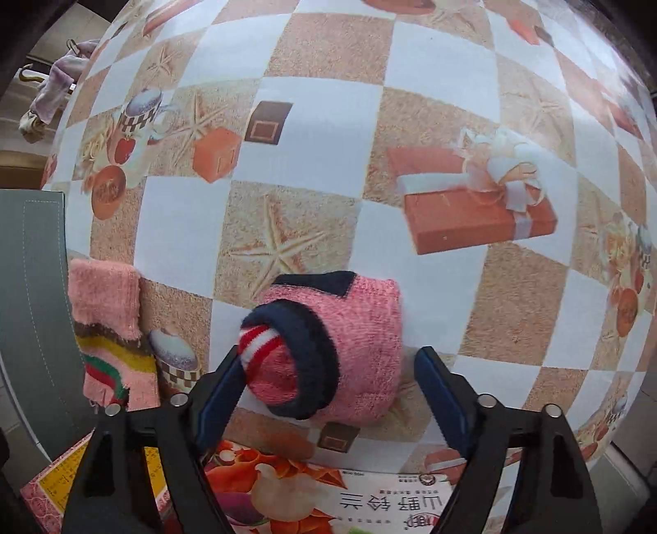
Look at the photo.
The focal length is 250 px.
spatial distance point (277, 110) to point (246, 449) (inches): 7.8
distance from point (409, 362) to point (290, 412) (inches): 2.4
camera depth of point (275, 165) (inches): 4.3
point (277, 110) z distance from camera (inches): 4.1
